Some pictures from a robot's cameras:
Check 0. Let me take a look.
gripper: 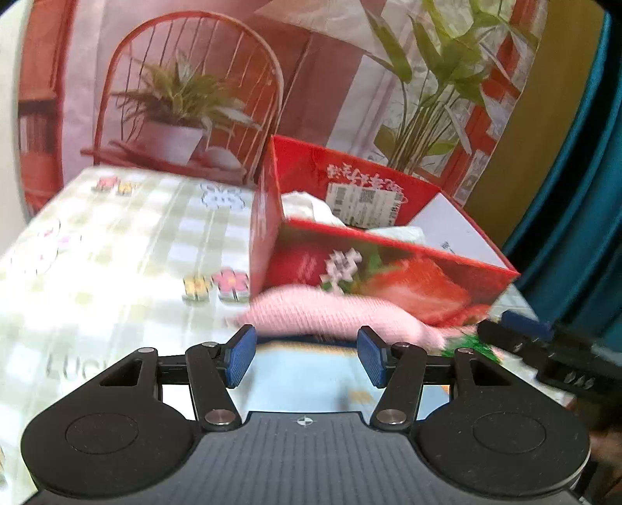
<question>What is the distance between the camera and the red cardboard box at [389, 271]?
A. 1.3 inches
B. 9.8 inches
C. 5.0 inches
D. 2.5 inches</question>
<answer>B.</answer>
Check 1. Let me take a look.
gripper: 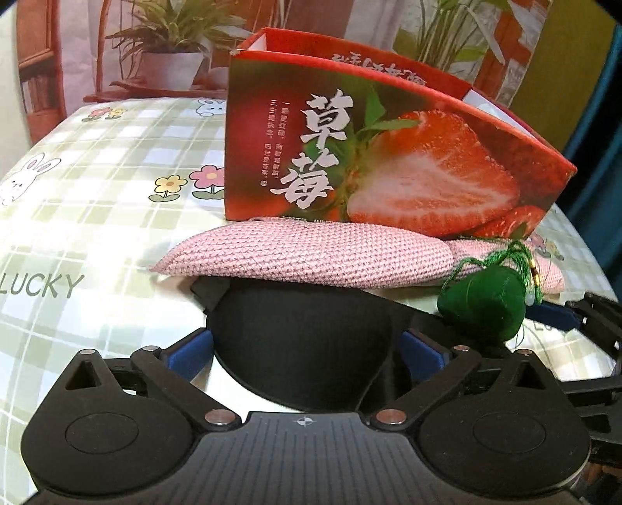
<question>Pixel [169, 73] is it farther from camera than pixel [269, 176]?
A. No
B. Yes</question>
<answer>B.</answer>
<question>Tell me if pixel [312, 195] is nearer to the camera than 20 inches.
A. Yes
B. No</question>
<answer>A.</answer>
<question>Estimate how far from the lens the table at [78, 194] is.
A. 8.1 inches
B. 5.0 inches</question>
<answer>A.</answer>
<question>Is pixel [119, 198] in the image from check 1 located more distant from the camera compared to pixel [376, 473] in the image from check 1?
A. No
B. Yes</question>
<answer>B.</answer>
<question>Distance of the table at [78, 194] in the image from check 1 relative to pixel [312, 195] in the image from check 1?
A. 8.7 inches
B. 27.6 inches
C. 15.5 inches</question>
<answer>A.</answer>
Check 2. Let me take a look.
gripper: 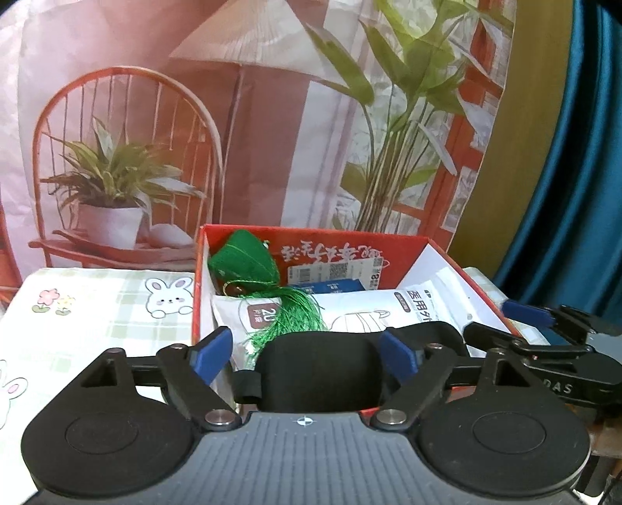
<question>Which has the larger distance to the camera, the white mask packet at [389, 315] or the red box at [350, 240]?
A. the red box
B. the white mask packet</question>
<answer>A.</answer>
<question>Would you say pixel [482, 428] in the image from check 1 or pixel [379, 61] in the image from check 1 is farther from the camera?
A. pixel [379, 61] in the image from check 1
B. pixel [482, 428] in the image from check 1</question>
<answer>A.</answer>
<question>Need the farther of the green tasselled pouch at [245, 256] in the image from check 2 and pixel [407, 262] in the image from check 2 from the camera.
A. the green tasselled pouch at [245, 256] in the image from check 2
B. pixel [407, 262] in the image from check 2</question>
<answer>B.</answer>
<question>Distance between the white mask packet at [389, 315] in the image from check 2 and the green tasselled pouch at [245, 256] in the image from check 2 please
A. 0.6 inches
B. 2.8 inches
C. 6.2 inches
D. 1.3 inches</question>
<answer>C.</answer>
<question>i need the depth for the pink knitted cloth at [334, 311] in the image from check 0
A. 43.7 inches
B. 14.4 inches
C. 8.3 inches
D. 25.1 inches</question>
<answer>C.</answer>
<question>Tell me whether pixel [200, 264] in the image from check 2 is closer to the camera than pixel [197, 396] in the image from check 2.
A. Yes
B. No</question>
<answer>B.</answer>
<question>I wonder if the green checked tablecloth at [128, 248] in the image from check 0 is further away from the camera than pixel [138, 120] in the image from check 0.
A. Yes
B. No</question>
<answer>B.</answer>
